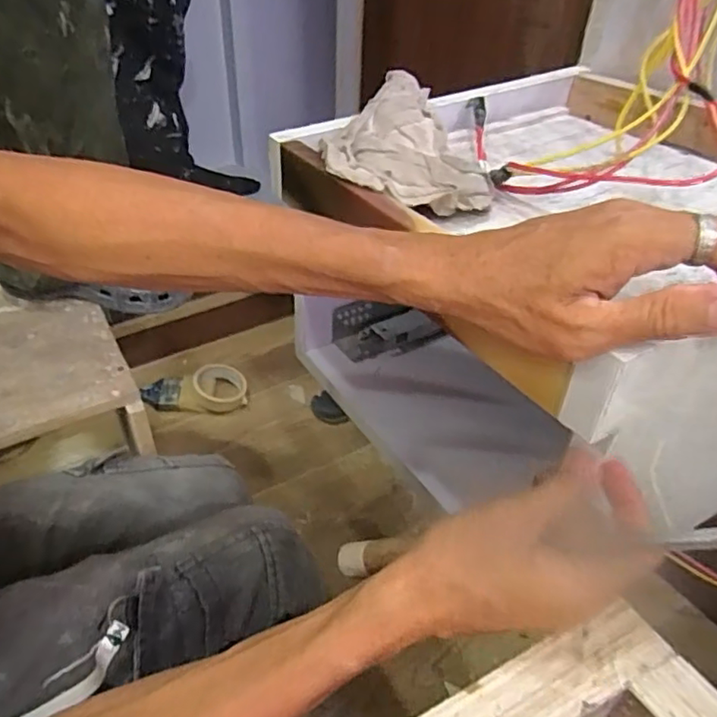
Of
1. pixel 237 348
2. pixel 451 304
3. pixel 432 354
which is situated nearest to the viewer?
pixel 451 304

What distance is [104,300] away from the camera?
2.192 ft

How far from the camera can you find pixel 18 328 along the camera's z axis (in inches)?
25.29

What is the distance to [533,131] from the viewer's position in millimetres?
596

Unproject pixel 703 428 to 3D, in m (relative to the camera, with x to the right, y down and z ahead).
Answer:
(0.203, 0.042, 0.392)

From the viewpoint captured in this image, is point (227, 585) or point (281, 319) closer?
point (227, 585)

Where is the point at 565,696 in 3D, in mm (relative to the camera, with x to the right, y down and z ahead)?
(96, 162, 303)

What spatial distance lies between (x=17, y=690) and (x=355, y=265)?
0.319 metres

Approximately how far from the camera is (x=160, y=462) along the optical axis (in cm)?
57.2

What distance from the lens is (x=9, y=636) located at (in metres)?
0.345

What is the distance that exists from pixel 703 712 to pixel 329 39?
1.737 metres

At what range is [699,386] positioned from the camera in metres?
0.343

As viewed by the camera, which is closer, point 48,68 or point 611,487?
point 611,487

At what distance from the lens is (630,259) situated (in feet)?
0.860

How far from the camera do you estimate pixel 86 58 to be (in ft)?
1.657

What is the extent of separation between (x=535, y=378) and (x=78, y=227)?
25.7 centimetres

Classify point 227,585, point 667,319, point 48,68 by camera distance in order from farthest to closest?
point 48,68
point 227,585
point 667,319

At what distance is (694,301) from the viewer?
10.00 inches

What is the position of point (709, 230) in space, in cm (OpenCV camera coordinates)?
(13.8, -5.2, 26.0)

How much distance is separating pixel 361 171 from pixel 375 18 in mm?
1306

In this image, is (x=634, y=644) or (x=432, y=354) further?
(x=432, y=354)

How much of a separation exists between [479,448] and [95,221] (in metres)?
0.378

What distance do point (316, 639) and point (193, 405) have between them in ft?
2.449
